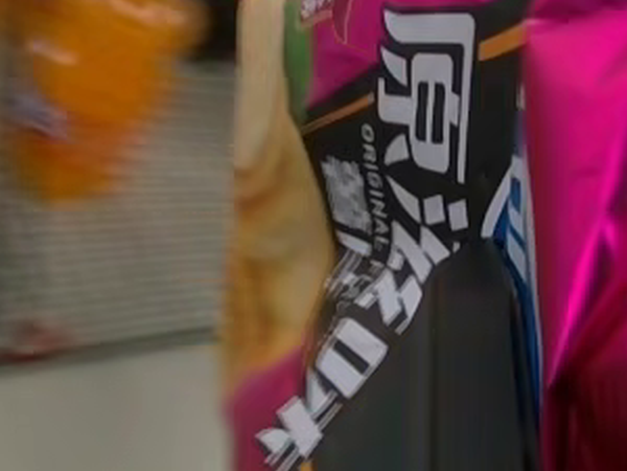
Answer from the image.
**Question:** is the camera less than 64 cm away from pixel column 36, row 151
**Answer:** yes

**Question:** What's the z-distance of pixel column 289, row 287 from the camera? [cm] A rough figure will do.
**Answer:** 16

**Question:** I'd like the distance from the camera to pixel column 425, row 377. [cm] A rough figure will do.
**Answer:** 7

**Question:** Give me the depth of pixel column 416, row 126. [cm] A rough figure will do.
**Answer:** 11

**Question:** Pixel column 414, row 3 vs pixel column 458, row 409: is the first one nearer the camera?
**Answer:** no

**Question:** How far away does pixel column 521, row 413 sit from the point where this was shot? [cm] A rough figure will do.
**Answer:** 7

